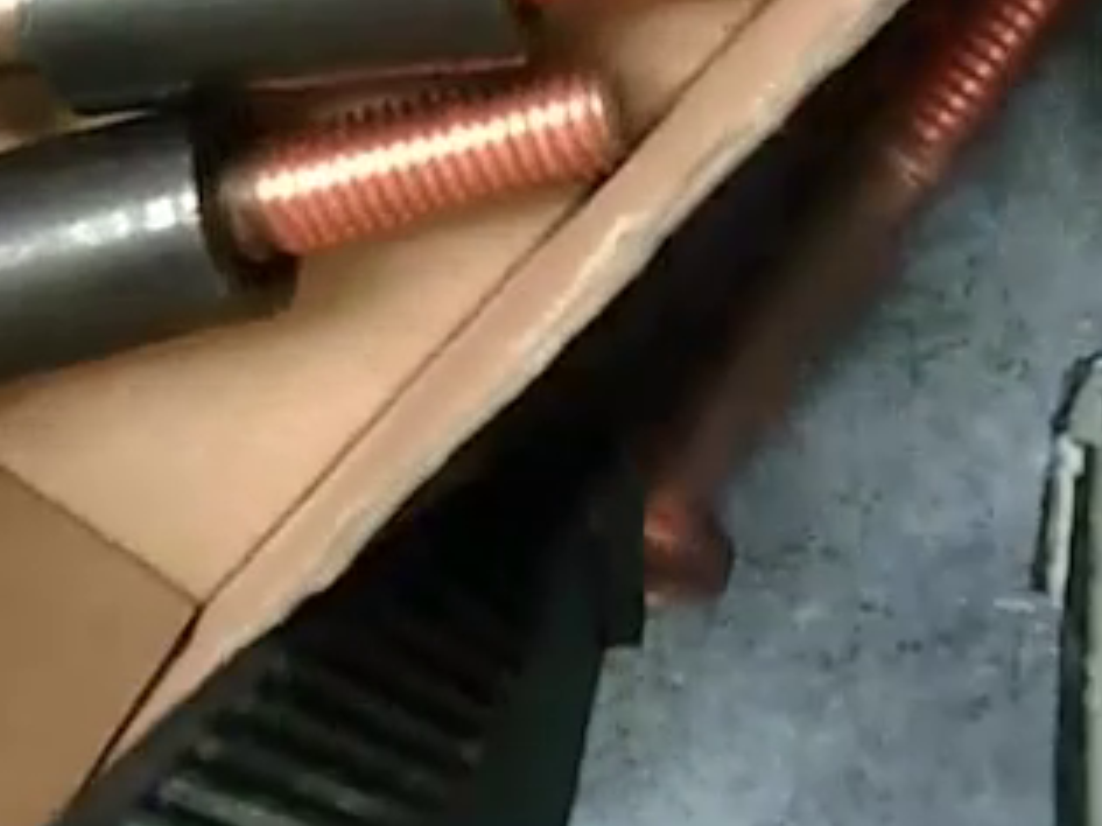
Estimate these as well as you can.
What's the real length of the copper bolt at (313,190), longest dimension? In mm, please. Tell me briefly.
Lengthwise, the copper bolt at (313,190) comes in at around 29 mm.
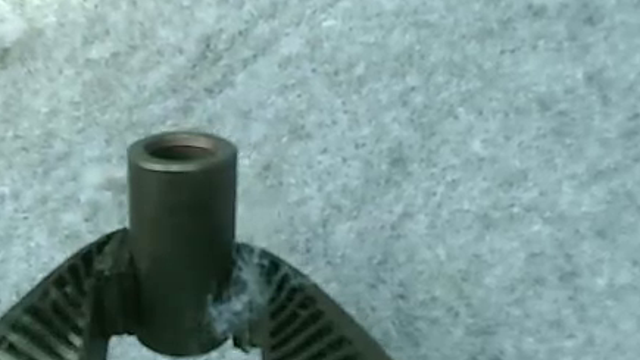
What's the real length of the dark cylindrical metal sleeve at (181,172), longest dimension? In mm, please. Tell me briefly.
Lengthwise, the dark cylindrical metal sleeve at (181,172) comes in at around 37 mm.
